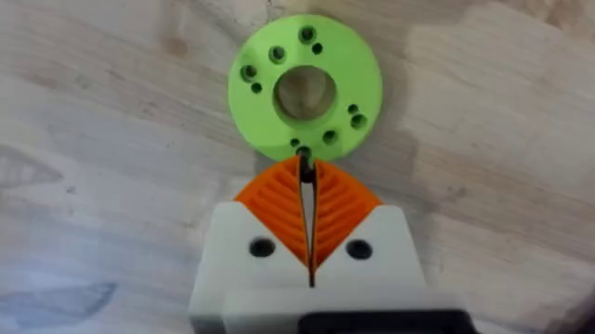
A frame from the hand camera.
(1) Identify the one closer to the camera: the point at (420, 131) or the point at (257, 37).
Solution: The point at (257, 37)
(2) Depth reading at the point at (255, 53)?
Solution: Roughly 20.0 centimetres
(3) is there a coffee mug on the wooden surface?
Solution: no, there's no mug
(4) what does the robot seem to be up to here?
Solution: it seems to be working at the edge of a green ring with holes in it, maybe to pick it up or put something in a hole.
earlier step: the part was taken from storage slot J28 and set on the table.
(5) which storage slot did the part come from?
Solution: slot J28
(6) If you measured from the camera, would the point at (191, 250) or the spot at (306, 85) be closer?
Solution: The spot at (306, 85)
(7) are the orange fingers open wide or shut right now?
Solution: they're closed or very nearly closed, with just a thin gap between them.
